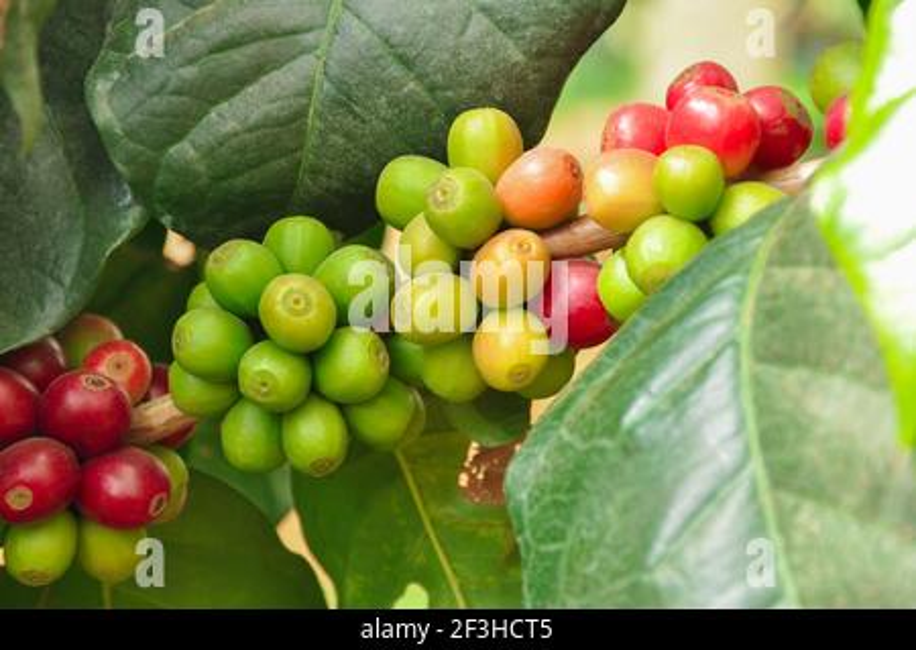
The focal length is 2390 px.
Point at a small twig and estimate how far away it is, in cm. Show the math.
Position in the image: (613, 241)
Edges: (548, 249), (821, 164)
Span in the image = √((821 − 548)² + (249 − 164)²) = 286 px
True span ≈ 4.5 cm
Depth = focal length × true span ÷ span in the image = 2390 × 4.5 ÷ 286 = 37.6 cm
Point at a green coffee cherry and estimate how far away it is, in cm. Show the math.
Position in the image: (316, 437)
Edges: (314, 396), (318, 475)
Span in the image = √((318 − 314)² + (475 − 396)²) = 79 px
True span ≈ 1.3 cm
Depth = focal length × true span ÷ span in the image = 2390 × 1.3 ÷ 79 = 39.3 cm
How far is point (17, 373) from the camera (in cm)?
40.2
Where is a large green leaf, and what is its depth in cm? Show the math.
Position in the image: (410, 530)
Edges: (294, 490), (518, 567)
Span in the image = √((518 − 294)² + (567 − 490)²) = 237 px
True span ≈ 4.5 cm
Depth = focal length × true span ÷ span in the image = 2390 × 4.5 ÷ 237 = 45.4 cm
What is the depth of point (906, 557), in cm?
31.6
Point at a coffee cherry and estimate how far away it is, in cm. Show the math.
Position in the image: (125, 488)
Edges: (78, 496), (167, 481)
Span in the image = √((167 − 78)² + (496 − 481)²) = 90 px
True span ≈ 1.5 cm
Depth = focal length × true span ÷ span in the image = 2390 × 1.5 ÷ 90 = 39.8 cm
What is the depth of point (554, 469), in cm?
34.9
